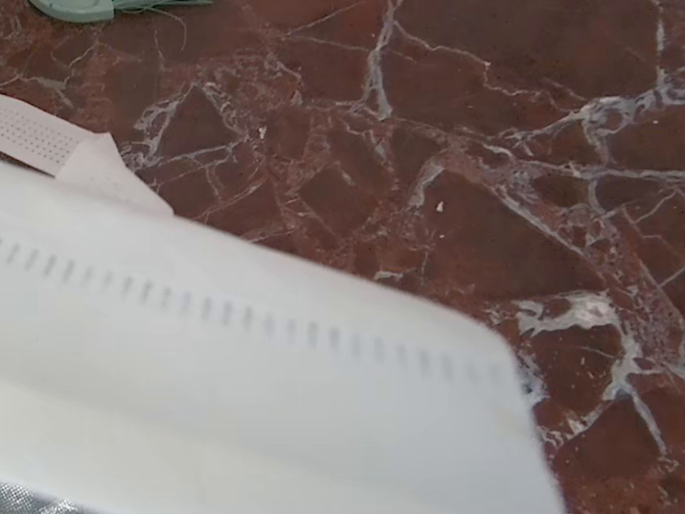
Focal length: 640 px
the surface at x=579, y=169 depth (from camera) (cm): 43
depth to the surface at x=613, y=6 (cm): 47
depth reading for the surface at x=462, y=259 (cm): 39
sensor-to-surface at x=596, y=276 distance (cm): 42
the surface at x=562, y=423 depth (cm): 39
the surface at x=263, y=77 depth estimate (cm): 39
